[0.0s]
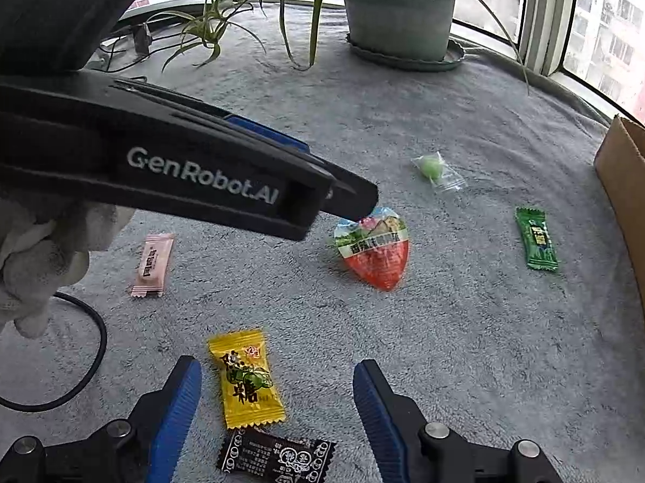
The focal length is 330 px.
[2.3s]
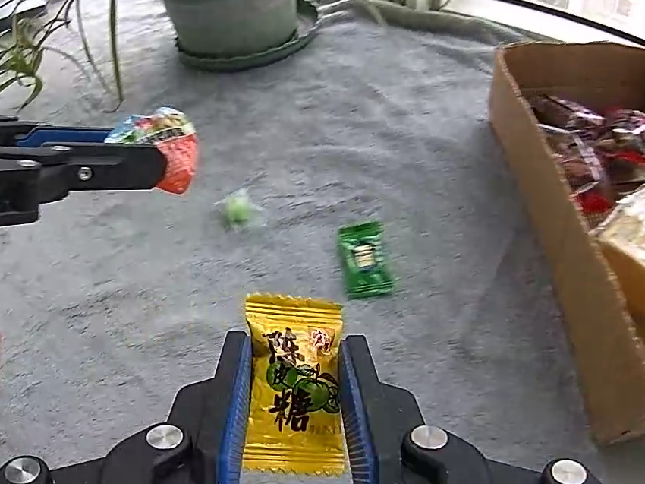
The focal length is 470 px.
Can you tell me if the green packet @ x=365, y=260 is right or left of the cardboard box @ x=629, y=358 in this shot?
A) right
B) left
B
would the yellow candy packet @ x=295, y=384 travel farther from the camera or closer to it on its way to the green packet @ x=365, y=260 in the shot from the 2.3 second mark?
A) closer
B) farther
B
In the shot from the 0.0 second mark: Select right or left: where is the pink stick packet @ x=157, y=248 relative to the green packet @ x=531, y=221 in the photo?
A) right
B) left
B
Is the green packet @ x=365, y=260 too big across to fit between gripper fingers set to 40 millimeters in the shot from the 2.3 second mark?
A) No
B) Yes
A
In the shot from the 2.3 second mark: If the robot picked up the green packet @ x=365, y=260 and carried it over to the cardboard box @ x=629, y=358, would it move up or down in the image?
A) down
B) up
A
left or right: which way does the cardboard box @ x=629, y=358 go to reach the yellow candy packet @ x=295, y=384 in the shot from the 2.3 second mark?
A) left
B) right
A
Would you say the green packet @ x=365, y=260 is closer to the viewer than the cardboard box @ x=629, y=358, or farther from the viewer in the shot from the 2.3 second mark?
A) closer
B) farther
B
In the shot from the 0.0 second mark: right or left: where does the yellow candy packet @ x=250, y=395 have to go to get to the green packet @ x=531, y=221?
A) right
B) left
A
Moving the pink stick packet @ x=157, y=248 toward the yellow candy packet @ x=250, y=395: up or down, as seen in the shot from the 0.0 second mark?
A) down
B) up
A
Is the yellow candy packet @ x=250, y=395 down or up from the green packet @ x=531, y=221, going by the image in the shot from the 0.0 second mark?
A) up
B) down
B
